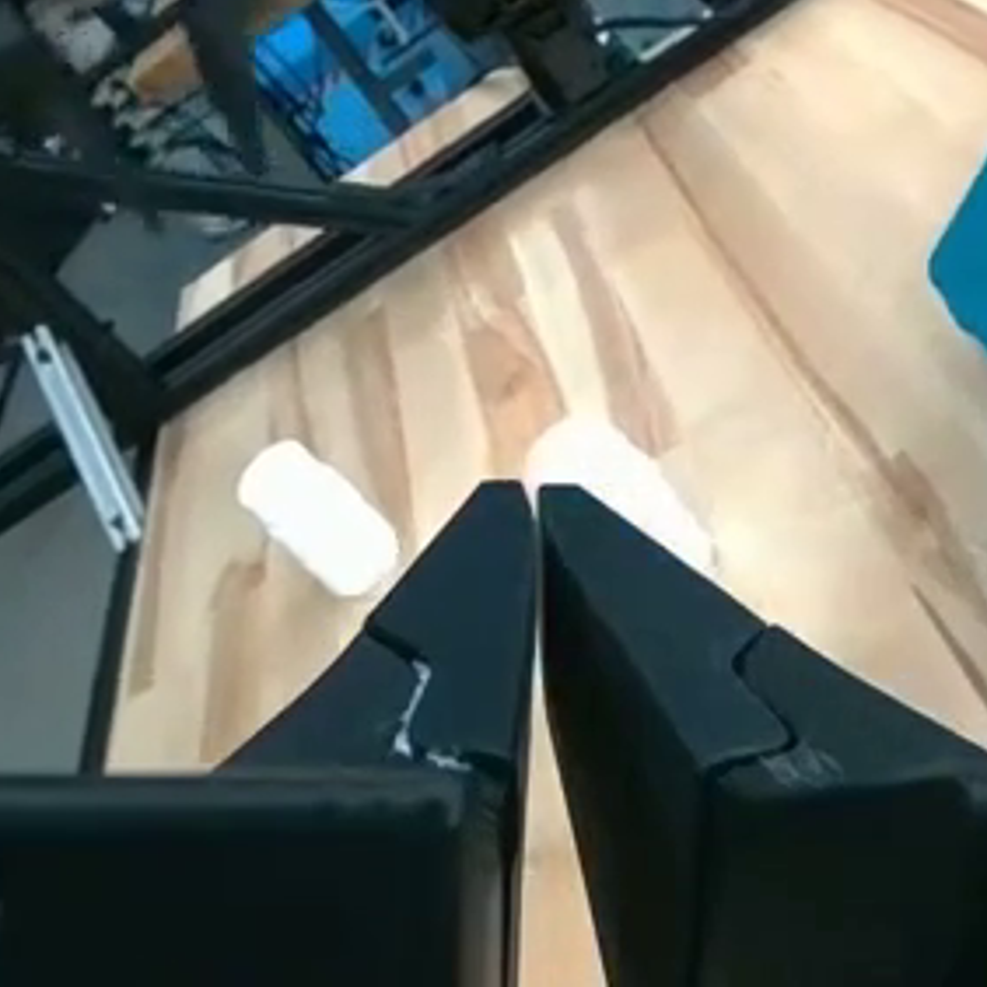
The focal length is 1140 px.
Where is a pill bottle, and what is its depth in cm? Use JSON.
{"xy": [306, 502], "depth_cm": 50.2}
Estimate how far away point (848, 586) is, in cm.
37.5
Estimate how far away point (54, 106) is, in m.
0.364
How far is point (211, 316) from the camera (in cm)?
80.1
